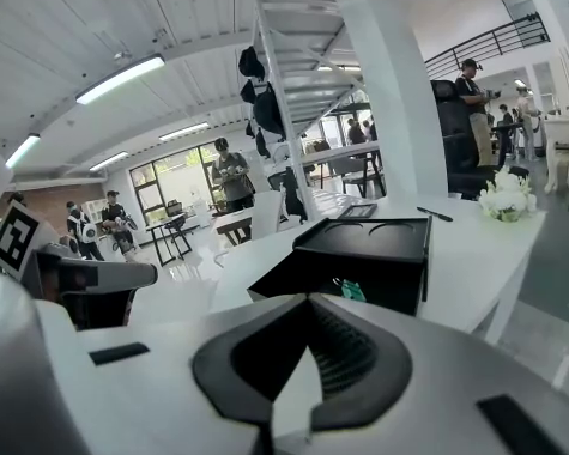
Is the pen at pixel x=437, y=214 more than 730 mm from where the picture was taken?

no

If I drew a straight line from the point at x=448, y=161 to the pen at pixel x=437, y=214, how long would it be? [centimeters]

97.6 cm

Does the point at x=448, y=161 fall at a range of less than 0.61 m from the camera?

no

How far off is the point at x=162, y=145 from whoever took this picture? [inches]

166.2 in

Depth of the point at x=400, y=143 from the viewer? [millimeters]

621 mm

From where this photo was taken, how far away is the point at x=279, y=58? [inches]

40.0 in

